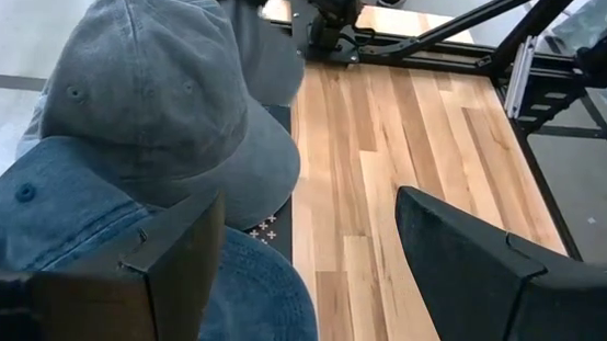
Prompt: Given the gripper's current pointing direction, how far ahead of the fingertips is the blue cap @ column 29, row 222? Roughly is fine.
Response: 2 inches along the approach axis.

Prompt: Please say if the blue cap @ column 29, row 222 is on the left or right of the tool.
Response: For the blue cap @ column 29, row 222, it's left.

